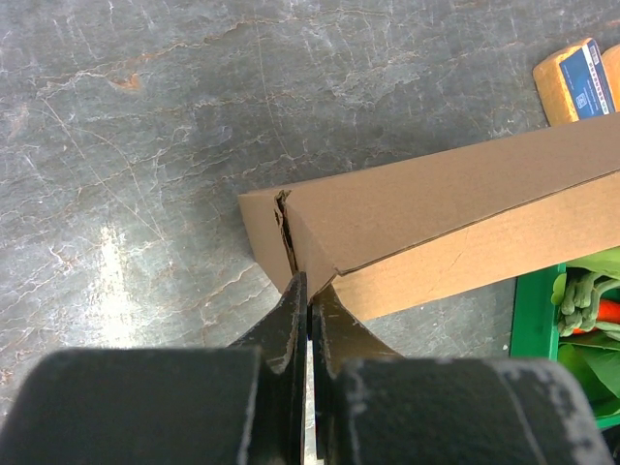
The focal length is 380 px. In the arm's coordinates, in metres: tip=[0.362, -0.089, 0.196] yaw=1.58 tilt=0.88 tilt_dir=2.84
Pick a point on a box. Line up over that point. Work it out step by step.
Box: pixel (403, 234)
Spot straight below the gripper: (236, 248)
Gap right in the image ≈ 0.030 m
Gap up in the image ≈ 0.020 m
Image right, in the arm's axes = (cos(yaw), sin(yaw)) = (cos(1.58), sin(1.58)) = (-0.009, 1.000)
Image up, in the arm's axes = (-sin(yaw), cos(yaw)) = (-1.000, -0.009)
Move = gap right × image right + gap up × image up = 0.030 × (-0.009, 1.000) + 0.020 × (-1.000, -0.009) = (-0.020, 0.030) m
Target = tip + move = (0.362, -0.089) + (-0.020, 0.030) = (0.342, -0.059) m
Length of the move = √((-0.020)² + 0.030²) = 0.036 m
Lined up before moving (within 0.02 m)? 0.036 ≥ 0.02, so no
